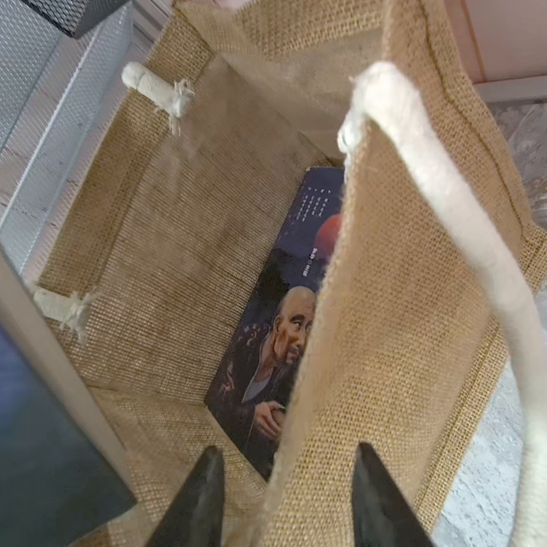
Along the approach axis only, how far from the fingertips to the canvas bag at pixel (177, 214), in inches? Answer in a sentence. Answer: The axial distance from the jaws to the canvas bag at pixel (177, 214) is 7.0 inches.
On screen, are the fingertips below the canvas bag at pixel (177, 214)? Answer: Yes.
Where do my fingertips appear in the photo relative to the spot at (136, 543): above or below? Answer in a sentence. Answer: In the photo, the fingertips are above the spot at (136, 543).
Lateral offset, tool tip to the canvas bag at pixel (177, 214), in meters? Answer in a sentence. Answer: I need to move sideways to line up with the canvas bag at pixel (177, 214), and the move is 0.081 meters left.
